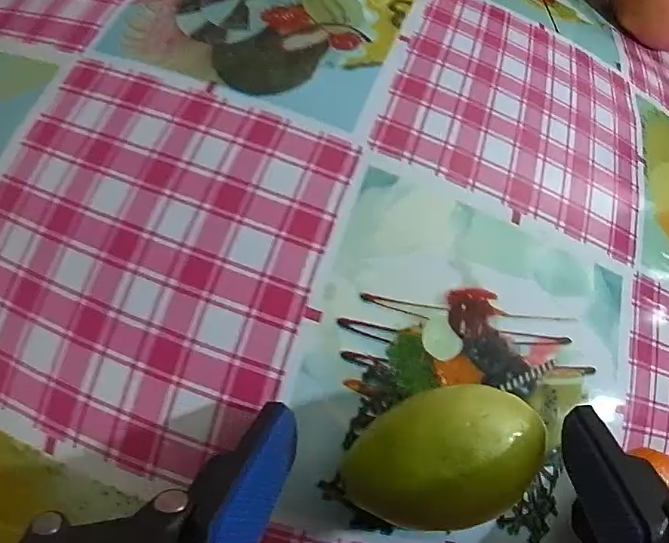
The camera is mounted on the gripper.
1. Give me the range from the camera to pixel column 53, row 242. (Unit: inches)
5.2 in.
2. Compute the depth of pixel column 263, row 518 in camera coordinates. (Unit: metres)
0.084 m.
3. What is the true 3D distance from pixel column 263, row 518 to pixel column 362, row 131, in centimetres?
13.0 cm.
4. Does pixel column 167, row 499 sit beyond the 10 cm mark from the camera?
No.
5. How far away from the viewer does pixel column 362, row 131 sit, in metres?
0.164 m.
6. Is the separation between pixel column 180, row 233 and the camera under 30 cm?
Yes.
